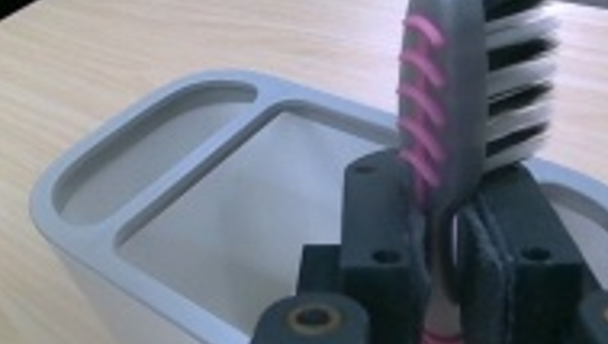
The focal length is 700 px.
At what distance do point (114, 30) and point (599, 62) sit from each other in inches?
13.29

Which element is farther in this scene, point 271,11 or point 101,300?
point 271,11

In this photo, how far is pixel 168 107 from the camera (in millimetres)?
219

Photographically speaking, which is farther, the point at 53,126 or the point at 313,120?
the point at 53,126

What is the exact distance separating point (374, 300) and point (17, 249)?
314mm

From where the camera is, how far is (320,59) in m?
0.438

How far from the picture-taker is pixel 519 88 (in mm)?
89

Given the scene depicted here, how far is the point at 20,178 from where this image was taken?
1.311ft

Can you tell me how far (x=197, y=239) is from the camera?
213 mm

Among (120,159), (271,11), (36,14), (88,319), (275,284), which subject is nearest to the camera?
(120,159)

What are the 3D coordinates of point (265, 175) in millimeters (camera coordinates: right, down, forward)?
(-11, 1, 219)

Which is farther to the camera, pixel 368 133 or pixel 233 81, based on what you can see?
pixel 233 81

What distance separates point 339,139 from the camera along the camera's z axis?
0.202m

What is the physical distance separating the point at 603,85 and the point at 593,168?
71 millimetres

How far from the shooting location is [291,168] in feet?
0.723

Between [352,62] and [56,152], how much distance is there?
0.180 metres

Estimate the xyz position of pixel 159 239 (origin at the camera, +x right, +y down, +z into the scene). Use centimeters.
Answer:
(-3.8, 1.8, 19.1)

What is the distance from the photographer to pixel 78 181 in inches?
7.95

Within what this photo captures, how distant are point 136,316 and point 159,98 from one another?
7.5cm

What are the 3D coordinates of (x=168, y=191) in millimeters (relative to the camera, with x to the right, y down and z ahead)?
(-34, 5, 183)

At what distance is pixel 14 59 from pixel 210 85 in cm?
34.7

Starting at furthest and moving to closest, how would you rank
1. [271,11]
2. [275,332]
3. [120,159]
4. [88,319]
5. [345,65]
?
[271,11] > [345,65] > [88,319] > [120,159] > [275,332]

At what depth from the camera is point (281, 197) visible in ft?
0.756
